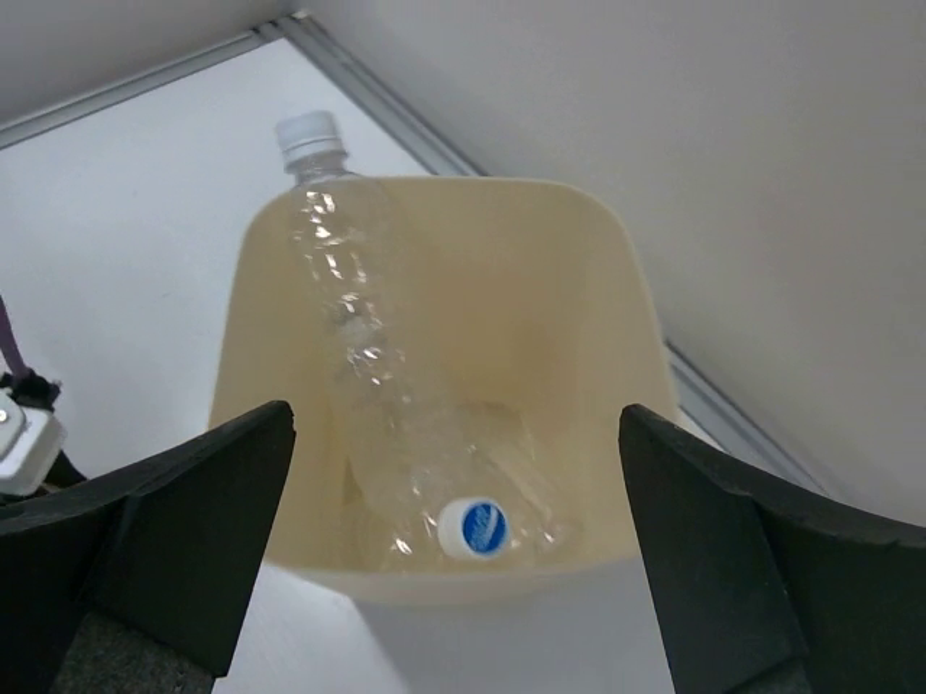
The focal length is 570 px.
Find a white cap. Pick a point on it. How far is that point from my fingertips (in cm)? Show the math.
Where the fingertips would meet: at (453, 415), depth ~ 14.9 cm
White cap: at (310, 133), depth ~ 28.7 cm
Forward = object depth - fingertip depth = 28.7 - 14.9 = 13.8 cm
Right of the fingertips ~ -7.8 cm
Down from the fingertips ~ -12.5 cm
Distance = sqrt(forward**2 + right**2 + down**2) = sqrt(13.8**2 + (-7.8)**2 + (-12.5)**2) = 20.2 cm
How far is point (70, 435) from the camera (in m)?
0.495
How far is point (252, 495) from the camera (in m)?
0.124
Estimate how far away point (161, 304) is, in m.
0.566
